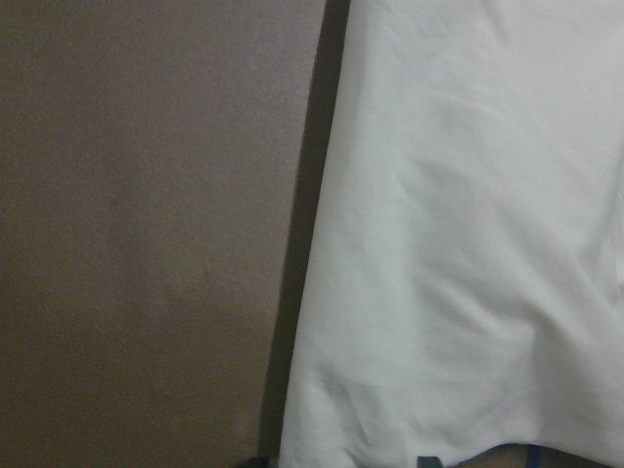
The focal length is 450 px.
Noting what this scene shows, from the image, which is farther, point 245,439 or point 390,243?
point 390,243

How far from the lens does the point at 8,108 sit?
0.12 meters

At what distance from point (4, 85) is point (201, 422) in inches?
4.49

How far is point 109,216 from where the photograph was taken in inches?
5.33

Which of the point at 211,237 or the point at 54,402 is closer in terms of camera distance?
the point at 54,402

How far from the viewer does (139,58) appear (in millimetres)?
144

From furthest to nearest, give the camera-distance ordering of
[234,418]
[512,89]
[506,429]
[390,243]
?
[512,89]
[506,429]
[390,243]
[234,418]

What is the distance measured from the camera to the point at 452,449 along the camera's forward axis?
175 millimetres

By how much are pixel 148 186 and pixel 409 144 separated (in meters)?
0.10

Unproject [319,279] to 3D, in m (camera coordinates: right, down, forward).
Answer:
(0.002, 0.015, 0.159)

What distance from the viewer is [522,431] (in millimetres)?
195

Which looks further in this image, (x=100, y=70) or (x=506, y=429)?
(x=506, y=429)

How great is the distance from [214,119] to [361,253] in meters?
0.07

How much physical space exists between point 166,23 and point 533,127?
16.5 cm

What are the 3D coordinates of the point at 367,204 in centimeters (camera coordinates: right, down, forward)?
(2.0, -1.2, 16.8)

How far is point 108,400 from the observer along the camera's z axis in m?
0.13

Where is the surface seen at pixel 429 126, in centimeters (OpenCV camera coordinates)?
(4.7, -4.5, 18.3)

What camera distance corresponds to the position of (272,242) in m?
0.16

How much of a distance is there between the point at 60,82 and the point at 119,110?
17 mm

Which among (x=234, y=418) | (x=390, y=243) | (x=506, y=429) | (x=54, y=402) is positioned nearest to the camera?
(x=54, y=402)

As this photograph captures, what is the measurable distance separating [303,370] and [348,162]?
0.249ft

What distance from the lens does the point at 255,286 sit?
15.6 cm

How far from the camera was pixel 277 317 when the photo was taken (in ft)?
0.52
